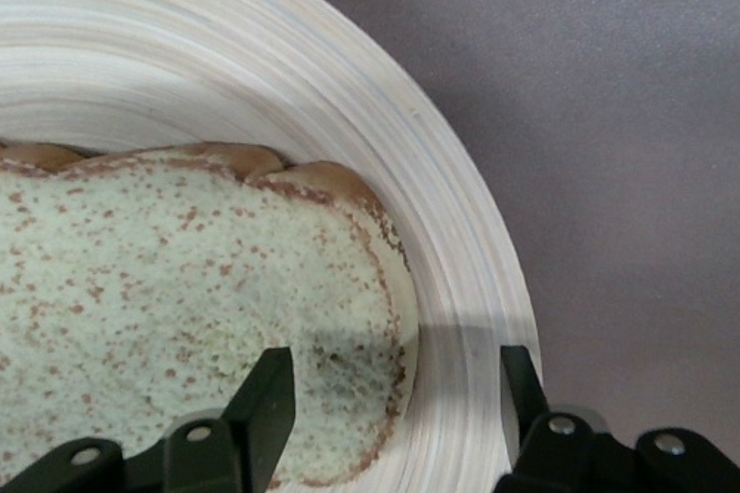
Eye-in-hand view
**Question:** Should the camera pan left to bring the bread near x=129, y=281 to the centre of the shot?
**Answer:** Yes

**Question:** If the image were rotated by two quarter turns, would the plate near x=120, y=30 sit on the right or left?
**Answer:** Right

